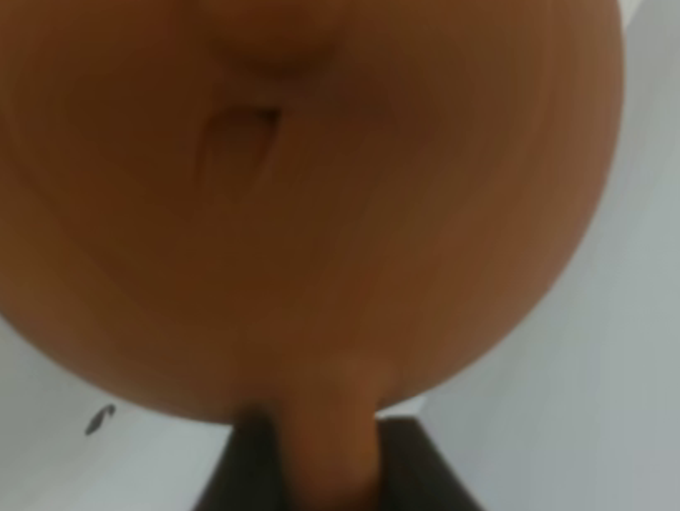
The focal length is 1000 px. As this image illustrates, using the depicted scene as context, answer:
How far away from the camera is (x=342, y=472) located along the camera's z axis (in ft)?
0.333

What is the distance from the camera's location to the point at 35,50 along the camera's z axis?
0.395ft

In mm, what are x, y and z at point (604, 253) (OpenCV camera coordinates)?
(116, -1, 450)

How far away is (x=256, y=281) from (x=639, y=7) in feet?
1.310

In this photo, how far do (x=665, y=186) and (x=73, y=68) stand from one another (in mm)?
370

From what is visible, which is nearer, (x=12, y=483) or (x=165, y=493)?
(x=12, y=483)

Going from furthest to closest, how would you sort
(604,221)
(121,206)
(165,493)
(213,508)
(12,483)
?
(604,221) > (165,493) > (12,483) > (121,206) > (213,508)

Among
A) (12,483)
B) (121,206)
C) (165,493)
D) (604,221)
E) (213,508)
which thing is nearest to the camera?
(213,508)

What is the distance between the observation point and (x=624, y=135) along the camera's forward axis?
1.509 feet

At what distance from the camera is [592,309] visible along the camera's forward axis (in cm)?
44.7

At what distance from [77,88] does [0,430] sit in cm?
11.8

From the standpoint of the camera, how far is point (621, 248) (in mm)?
448

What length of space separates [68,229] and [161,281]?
1.3 centimetres

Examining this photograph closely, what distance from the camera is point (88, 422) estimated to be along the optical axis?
0.787 ft

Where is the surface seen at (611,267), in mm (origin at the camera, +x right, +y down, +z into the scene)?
(118, 5, 448)

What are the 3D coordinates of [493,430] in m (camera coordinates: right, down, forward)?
(0.067, 0.077, 0.450)

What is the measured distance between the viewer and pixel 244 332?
0.387 ft

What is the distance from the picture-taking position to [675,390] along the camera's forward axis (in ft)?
1.396

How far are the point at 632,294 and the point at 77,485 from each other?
27.5 cm

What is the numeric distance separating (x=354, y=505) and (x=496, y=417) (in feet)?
1.181

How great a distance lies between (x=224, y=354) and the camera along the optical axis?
0.118m

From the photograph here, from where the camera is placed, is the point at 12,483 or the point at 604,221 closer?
the point at 12,483

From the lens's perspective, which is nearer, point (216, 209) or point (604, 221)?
point (216, 209)
